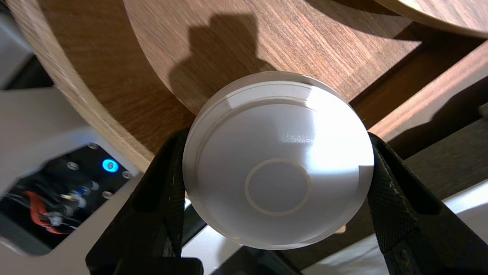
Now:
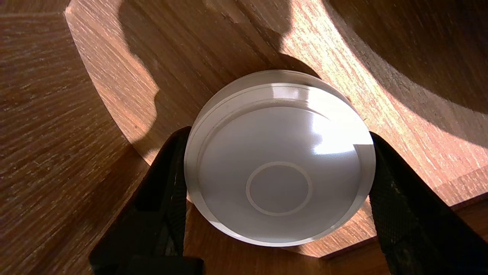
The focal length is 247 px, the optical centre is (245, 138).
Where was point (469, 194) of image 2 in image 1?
[376, 73]
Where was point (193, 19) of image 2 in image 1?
out of view
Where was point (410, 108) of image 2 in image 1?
[325, 14]
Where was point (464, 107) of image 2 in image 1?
[354, 10]
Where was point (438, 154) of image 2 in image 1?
[349, 44]
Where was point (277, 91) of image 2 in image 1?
moved
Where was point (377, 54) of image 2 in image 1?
out of view
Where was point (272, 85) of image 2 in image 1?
moved
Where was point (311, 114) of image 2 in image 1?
moved
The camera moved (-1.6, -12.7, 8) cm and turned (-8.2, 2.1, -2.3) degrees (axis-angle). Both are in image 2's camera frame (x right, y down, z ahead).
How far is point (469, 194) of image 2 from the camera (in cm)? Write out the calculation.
Same point in image 1: (376, 73)
Lens distortion: small
Without the rotation = (376, 73) rotated by (8.2, -2.1, 2.3) degrees = (374, 41)
Shift in y = 41 − 194 = -153 px
Pixels from centre = 41 − 138 = -97 px
Depth = (focal length × move down − pixels from centre × move ahead) / shift = (247 × (-12.7) − (-97) × 8) / (-153) = (-3136.9 − (-776)) / (-153) = -2360.9 / (-153) = 15.4 cm
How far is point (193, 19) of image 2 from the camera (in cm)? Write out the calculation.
Same point in image 1: out of view, so can't triangulate
Depth ≈ 12.5 cm
